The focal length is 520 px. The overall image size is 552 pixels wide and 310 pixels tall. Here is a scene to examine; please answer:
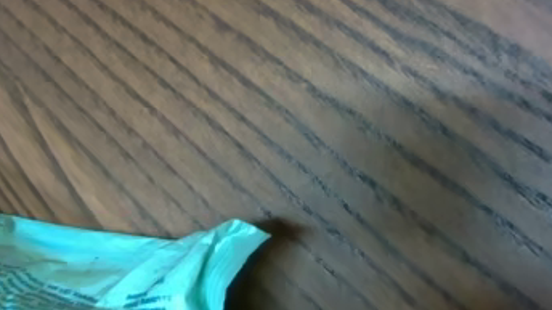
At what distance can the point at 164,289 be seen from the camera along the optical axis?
10.3 cm

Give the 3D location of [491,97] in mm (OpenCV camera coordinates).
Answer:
(47, -12, 122)

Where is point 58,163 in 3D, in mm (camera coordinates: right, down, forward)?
(-65, 2, 148)

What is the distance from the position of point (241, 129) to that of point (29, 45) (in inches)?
2.94

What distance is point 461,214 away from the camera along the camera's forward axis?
0.121 metres

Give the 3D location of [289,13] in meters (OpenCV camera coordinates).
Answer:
(0.003, -0.035, 0.135)

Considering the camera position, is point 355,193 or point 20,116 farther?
point 20,116

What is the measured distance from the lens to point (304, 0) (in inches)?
5.30

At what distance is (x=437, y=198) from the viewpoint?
0.123m

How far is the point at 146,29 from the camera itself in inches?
5.69

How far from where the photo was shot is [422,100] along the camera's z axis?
0.126 meters

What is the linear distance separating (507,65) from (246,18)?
6.2cm

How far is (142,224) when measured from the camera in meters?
0.140

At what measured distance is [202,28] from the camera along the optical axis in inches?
5.53

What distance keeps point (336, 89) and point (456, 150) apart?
3.1cm

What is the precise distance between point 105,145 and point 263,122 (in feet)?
0.155

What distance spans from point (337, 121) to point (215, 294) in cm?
5.2

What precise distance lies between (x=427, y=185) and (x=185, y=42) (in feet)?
0.236

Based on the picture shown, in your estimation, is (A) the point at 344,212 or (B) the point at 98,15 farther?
(B) the point at 98,15

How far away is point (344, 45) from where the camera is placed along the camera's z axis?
0.430ft
